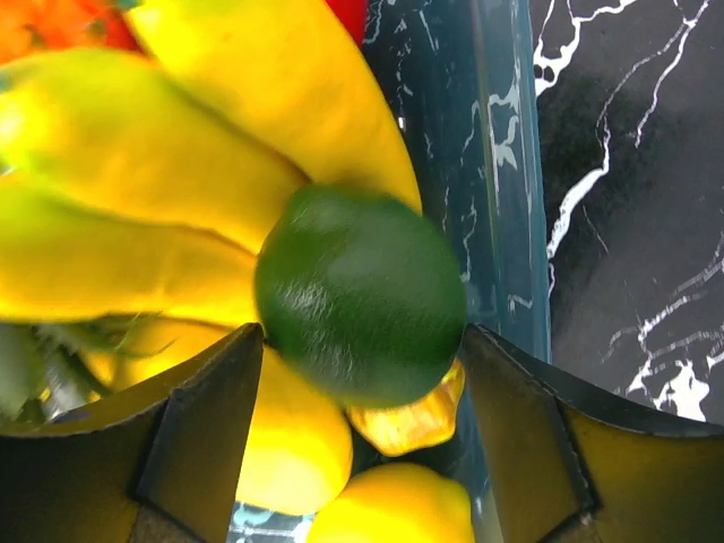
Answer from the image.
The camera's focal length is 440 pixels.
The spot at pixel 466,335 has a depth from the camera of 145 mm.
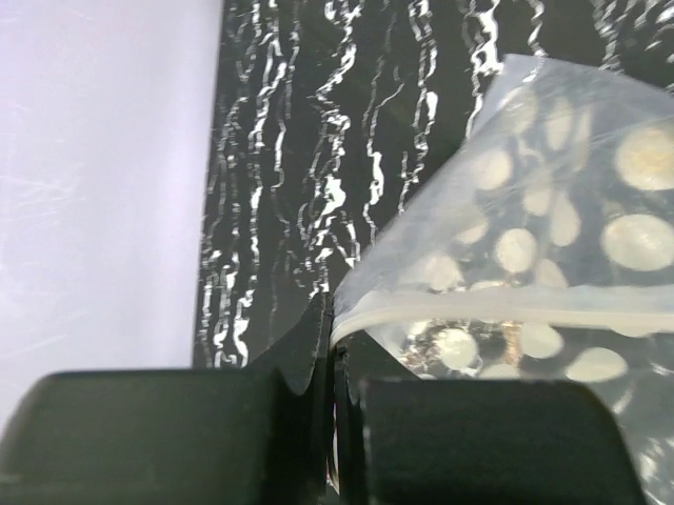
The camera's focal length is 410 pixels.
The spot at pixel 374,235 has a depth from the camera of 396 mm.
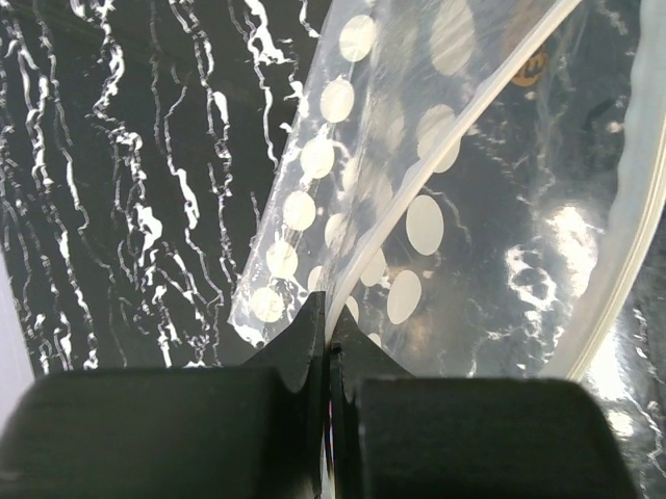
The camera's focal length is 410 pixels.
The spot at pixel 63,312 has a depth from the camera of 435 mm.
